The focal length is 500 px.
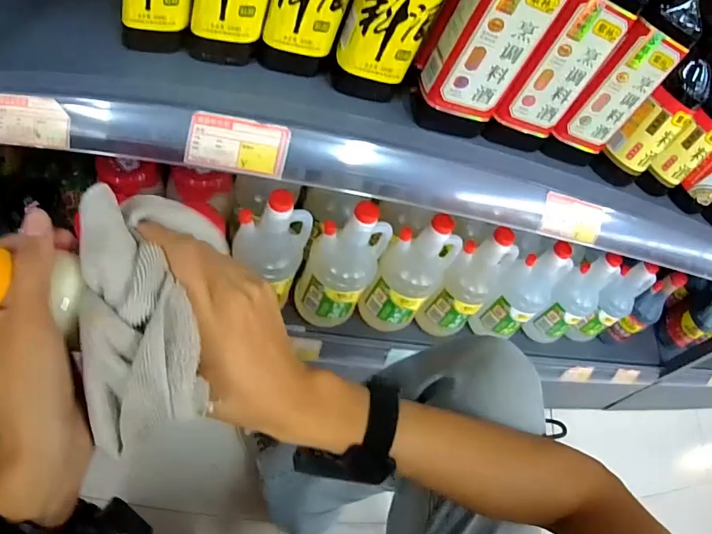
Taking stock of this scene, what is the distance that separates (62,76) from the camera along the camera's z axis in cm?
32.5

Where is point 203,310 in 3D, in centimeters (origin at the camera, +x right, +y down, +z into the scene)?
(-8.3, 2.3, 26.2)

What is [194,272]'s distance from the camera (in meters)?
0.261

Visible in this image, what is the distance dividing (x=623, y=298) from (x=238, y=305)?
69.7 cm

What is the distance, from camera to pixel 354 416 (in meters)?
0.312

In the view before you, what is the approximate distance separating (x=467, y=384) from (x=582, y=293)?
42.0 centimetres

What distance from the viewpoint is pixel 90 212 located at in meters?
0.240

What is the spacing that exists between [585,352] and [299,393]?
2.338 feet

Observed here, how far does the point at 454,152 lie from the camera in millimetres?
405

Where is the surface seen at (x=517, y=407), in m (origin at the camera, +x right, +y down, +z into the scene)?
(0.138, 0.119, 0.396)

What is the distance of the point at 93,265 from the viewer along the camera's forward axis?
0.232 meters

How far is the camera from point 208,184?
0.623 metres

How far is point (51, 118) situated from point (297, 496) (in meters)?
0.540

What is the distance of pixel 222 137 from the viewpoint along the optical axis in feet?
1.150

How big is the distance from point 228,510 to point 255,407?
56.7 cm

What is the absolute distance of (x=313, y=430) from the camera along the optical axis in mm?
301

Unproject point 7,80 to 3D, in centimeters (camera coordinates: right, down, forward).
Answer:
(-28.2, -15.5, 31.0)
